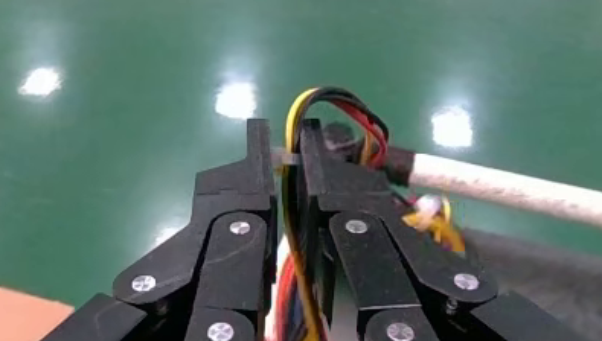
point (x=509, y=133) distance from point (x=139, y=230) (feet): 4
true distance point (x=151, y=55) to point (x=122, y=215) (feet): 3
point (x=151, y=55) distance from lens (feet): 8
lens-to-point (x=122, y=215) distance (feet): 6
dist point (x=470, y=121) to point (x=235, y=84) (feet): 3
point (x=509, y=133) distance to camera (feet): 8
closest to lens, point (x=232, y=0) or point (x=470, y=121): point (x=470, y=121)
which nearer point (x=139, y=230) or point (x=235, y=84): point (x=139, y=230)
